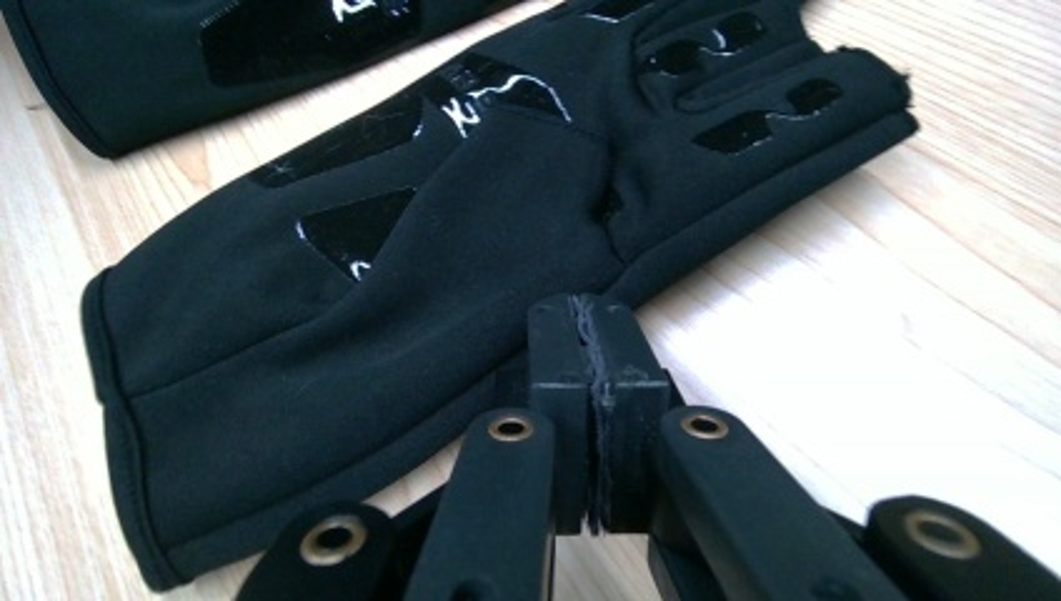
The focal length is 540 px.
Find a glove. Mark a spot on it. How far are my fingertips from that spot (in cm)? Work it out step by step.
Where the fingertips would meet: at (572, 342), depth ≈ 11.2 cm
Glove: at (304, 324), depth ≈ 10.8 cm
Ahead = object depth − fingertip depth = 10.8 − 11.2 = -0.4 cm
Right of the fingertips ≈ -5.4 cm
Down from the fingertips ≈ -0.4 cm
Total distance = √(ahead² + right² + down²) = √((-0.4)² + (-5.4)² + (-0.4)²) = 5.4 cm
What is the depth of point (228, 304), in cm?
10.9
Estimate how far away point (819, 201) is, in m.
0.126
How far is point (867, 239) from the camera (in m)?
0.120
